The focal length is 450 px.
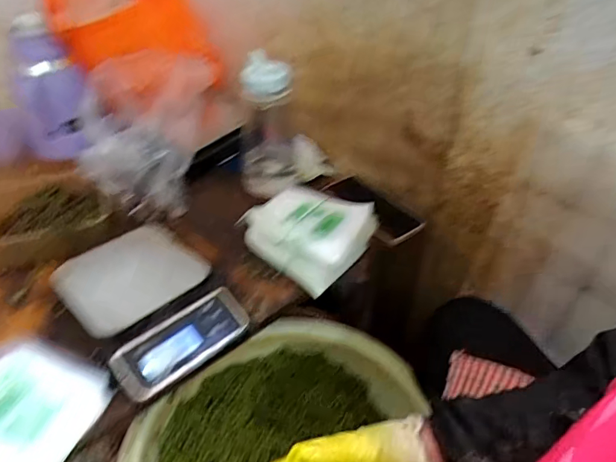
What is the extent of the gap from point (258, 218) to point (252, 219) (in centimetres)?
1.1

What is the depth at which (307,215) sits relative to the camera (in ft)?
2.05

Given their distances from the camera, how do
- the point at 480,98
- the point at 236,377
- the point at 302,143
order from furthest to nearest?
the point at 302,143, the point at 236,377, the point at 480,98

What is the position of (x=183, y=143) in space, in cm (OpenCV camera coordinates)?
(-19.1, -13.4, 69.1)

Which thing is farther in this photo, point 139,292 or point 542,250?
point 542,250

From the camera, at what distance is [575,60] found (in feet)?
1.56

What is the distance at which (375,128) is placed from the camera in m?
0.69

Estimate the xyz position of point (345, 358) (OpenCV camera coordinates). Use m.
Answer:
(0.056, 0.190, 0.671)

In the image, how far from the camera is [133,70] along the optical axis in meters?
0.59

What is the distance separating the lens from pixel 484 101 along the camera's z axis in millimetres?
569

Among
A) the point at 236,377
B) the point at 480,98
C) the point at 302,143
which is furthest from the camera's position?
the point at 302,143

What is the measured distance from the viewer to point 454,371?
0.48 metres

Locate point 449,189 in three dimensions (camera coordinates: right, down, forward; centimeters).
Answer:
(20.7, -6.1, 66.1)

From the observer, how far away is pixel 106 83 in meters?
0.60

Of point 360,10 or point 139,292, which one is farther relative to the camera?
point 360,10

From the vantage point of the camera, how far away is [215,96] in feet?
2.31

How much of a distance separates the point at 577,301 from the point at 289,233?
15.40 inches

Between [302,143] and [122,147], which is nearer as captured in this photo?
[122,147]

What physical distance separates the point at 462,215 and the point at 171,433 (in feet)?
1.63

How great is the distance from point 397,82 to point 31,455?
60.2 cm

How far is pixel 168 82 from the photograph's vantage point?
62.9cm

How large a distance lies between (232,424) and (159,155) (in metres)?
0.39

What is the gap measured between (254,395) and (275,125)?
0.43 meters
